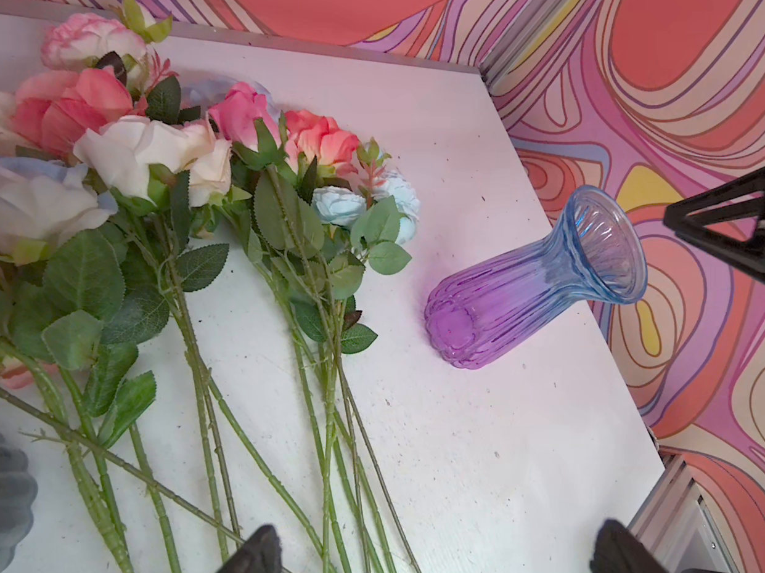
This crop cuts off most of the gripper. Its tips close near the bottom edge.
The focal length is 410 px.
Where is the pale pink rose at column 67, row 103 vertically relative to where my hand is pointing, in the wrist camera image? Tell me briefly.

82mm up.

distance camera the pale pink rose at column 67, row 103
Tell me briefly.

That's 276mm.

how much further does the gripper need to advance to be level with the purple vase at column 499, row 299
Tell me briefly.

Still 305mm.

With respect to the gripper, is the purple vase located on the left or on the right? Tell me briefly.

Easy: right.

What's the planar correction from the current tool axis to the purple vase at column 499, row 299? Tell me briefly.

It's 67mm to the right and 81mm down.

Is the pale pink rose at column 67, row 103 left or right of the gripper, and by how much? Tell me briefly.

242mm to the left, more or less.

